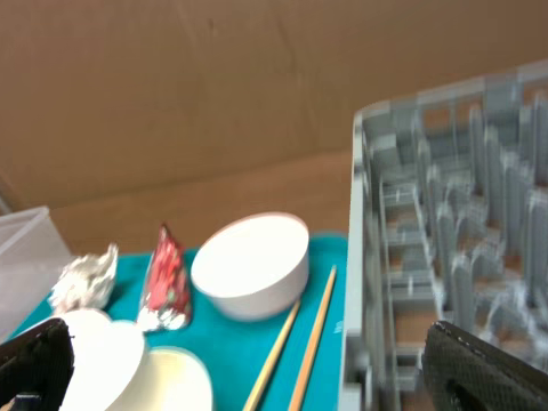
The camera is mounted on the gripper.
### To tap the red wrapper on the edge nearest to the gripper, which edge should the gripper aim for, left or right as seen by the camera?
right

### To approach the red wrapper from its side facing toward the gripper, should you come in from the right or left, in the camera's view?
right

